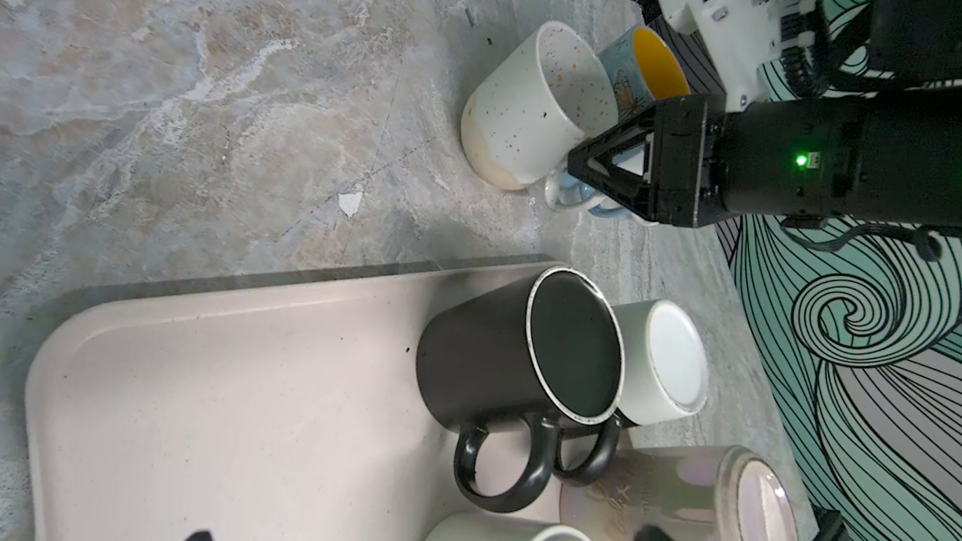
Hey, can you tell me if the white mug at [542, 102] is wider than 13 cm? Format: JSON
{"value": false}
Picture-wise, is the white mug at [542, 102] up or down from the black mug at [519, 356]? Format: JSON
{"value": "up"}
With respect to the black mug at [519, 356], what is the relative position of the black handle at [528, 487] along the camera's left/right, up/down and forward/back axes? [cm] Positive means right and up and forward. Format: JSON
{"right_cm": 0.5, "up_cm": -6.0, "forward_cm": 0.0}
